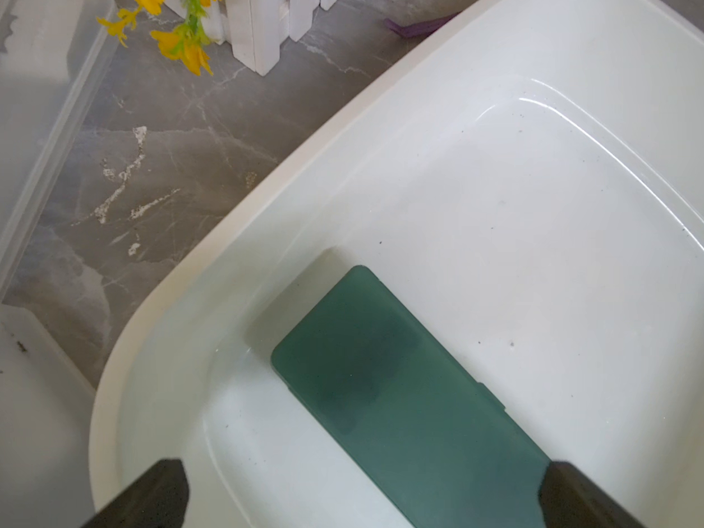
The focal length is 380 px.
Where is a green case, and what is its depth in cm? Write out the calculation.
Location: (419, 423)
Endpoints: (392, 501), (500, 403)
Size in pixels = √((500 − 392)² + (501 − 403)²) = 146 px
Physical size ≈ 7.3 cm
Depth = focal length × physical size ÷ size in pixels = 380 × 7.3 ÷ 146 = 19.0 cm
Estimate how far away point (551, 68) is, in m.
0.260
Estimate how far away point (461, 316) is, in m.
0.231
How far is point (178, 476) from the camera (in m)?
0.094
